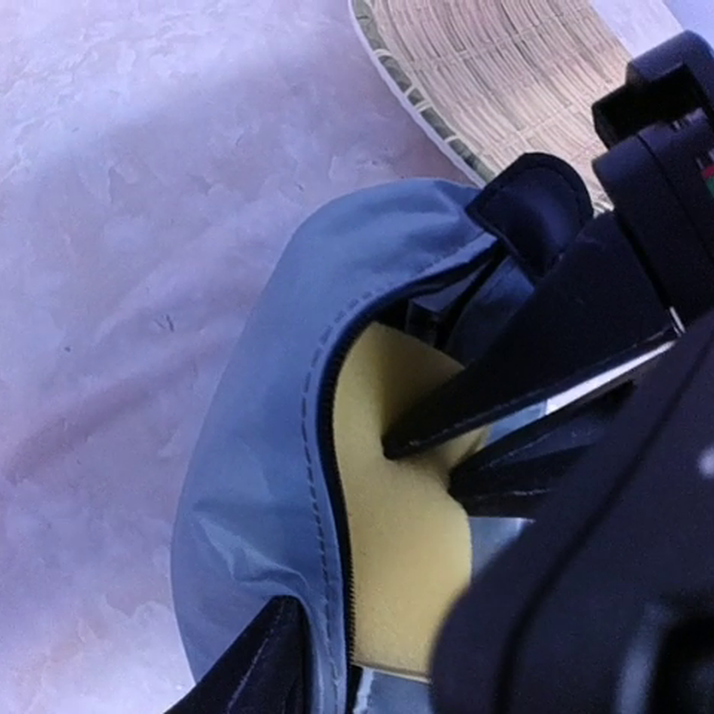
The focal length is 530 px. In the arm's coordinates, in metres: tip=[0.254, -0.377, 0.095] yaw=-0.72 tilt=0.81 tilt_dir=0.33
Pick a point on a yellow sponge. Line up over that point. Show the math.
Yellow sponge: pixel (411, 543)
Where the gripper would land: (382, 596)
Offset right in the image ≈ 0.009 m
Offset up in the image ≈ 0.011 m
Image right, in the arm's axes = (cos(yaw), sin(yaw)) = (cos(-0.72), sin(-0.72)) = (0.752, -0.659)
Image up, in the arm's axes = (-sin(yaw), cos(yaw)) = (0.659, 0.752)
Move = offset right * image right + offset up * image up = 0.009 * (0.752, -0.659) + 0.011 * (0.659, 0.752) = (0.014, 0.002) m
Target = tip + move = (0.254, -0.377) + (0.014, 0.002) = (0.268, -0.375) m
Distance to move = sqrt(0.014^2 + 0.002^2) = 0.014 m
Lined up before moving (within 0.02 m)? 0.014 < 0.02, so yes
